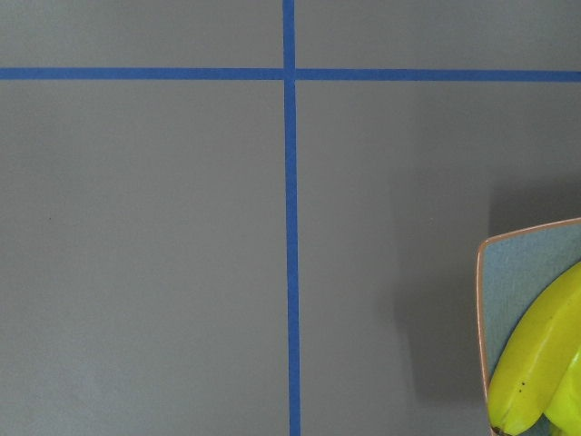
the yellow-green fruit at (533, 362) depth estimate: 12.4 in
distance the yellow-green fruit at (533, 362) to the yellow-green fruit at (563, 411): 1.8 in
